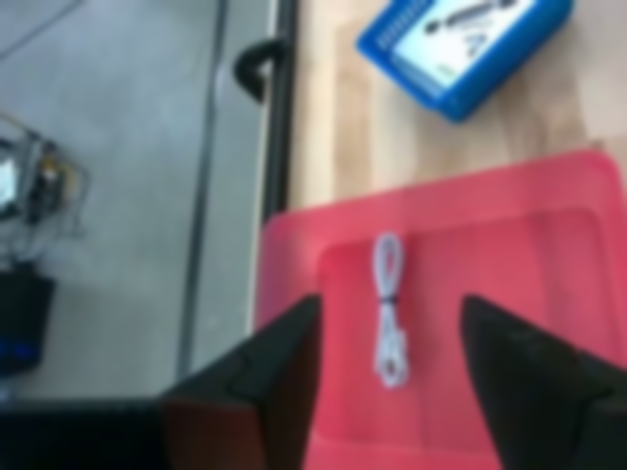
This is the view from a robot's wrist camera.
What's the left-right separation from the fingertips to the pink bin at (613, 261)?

Just about 16.0 centimetres to the right.

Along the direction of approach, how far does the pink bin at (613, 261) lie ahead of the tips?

The pink bin at (613, 261): 15.9 centimetres.

